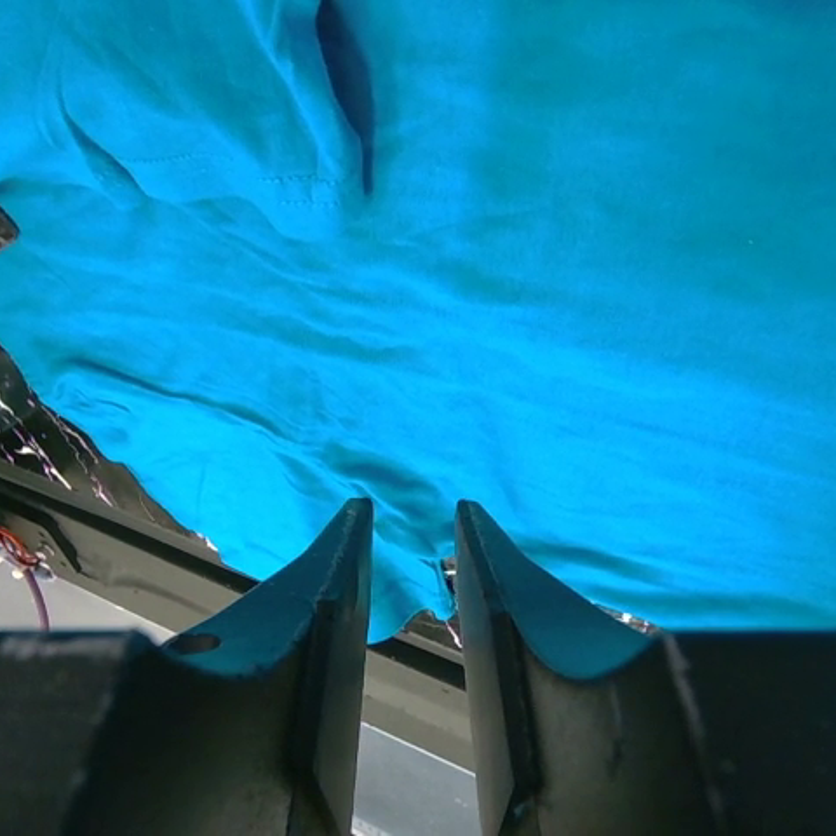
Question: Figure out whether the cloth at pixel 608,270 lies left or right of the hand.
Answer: Right

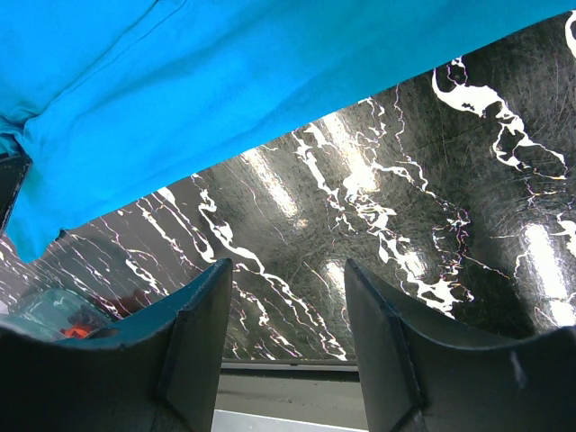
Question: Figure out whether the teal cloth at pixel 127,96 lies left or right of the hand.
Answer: Left

